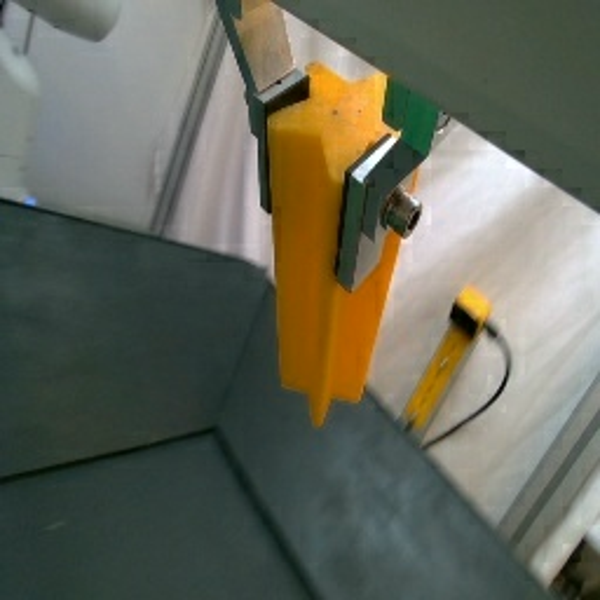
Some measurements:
**Question:** I want to know how far the spot at pixel x=90, y=249 is from the camera.
**Answer:** 437 millimetres

**Question:** When you look at this photo, can you tell me which of the two, the spot at pixel x=169, y=528 or the spot at pixel x=476, y=350, is positioned farther away from the camera that took it?
**Answer:** the spot at pixel x=476, y=350

**Question:** In the actual world, the spot at pixel x=202, y=498 is how far from the spot at pixel x=223, y=533?
**Answer:** 44 millimetres

**Question:** For the log: distance between the spot at pixel x=90, y=249 and the spot at pixel x=169, y=528?
**Answer:** 262 millimetres

**Question:** How far back from the lens is the spot at pixel x=87, y=399?
**Answer:** 418 millimetres

**Question:** Estimate how far from the lens the spot at pixel x=223, y=533 is.
**Answer:** 447 millimetres

